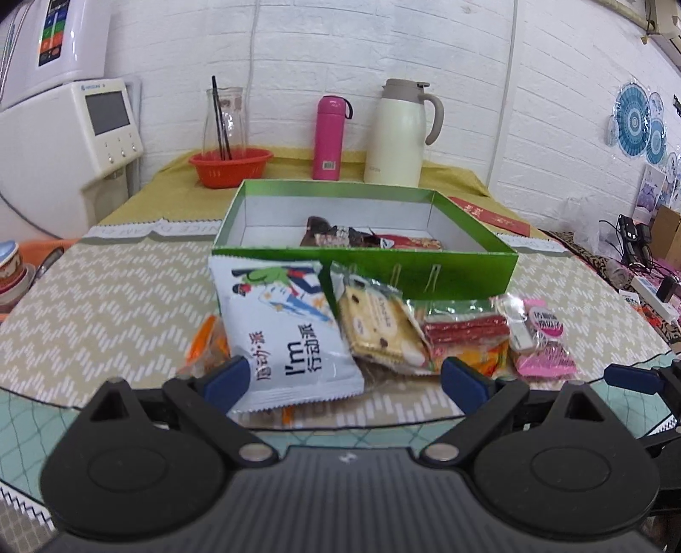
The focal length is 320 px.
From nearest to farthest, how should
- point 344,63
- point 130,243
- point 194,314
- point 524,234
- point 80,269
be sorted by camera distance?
point 194,314, point 80,269, point 130,243, point 524,234, point 344,63

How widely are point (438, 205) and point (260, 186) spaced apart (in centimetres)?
25.3

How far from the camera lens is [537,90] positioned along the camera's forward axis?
680mm

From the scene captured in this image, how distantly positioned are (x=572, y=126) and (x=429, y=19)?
22.54 inches

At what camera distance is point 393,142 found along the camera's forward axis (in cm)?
63.7

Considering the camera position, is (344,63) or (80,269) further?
(344,63)

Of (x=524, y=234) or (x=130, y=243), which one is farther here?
(x=524, y=234)

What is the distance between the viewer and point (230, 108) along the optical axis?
1.762 feet

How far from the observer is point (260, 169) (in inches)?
23.79

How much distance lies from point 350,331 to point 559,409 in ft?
0.46

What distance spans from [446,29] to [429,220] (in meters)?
0.57

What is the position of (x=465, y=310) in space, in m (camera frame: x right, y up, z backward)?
(0.094, -0.022, -0.247)

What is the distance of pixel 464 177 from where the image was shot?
0.78 m

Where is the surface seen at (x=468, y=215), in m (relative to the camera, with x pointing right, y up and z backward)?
(0.144, 0.084, -0.365)

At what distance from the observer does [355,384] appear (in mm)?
176

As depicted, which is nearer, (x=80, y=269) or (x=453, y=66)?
(x=80, y=269)

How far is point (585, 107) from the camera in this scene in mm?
711

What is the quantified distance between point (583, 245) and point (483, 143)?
43.8 cm

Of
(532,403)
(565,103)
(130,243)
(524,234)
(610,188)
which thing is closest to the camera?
(532,403)

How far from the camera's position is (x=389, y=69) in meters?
0.64

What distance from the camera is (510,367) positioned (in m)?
0.24

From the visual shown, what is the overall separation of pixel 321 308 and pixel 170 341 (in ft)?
0.45

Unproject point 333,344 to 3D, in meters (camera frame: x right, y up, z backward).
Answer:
(-0.010, -0.035, -0.180)
